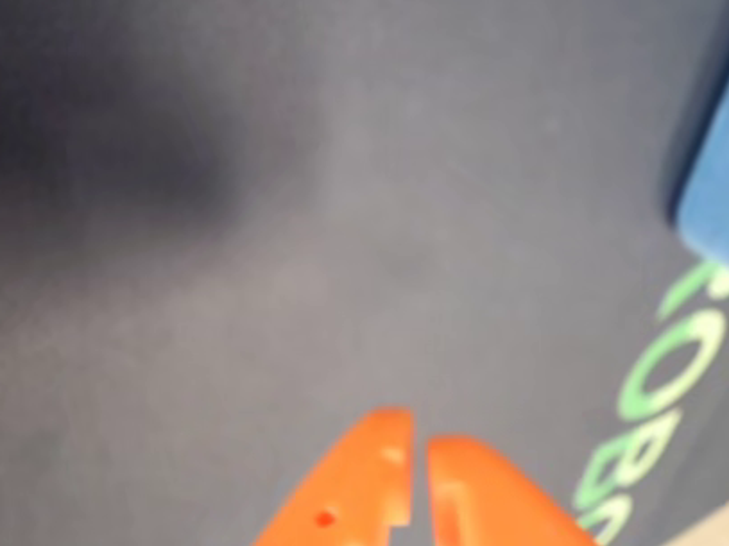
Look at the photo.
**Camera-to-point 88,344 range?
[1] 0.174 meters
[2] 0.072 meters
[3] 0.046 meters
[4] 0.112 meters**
4

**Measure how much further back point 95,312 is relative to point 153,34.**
0.023 meters.

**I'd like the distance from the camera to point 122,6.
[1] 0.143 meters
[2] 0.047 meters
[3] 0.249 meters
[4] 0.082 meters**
4

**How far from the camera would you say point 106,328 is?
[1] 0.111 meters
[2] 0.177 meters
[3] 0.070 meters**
1

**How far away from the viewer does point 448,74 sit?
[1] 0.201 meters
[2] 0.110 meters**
2

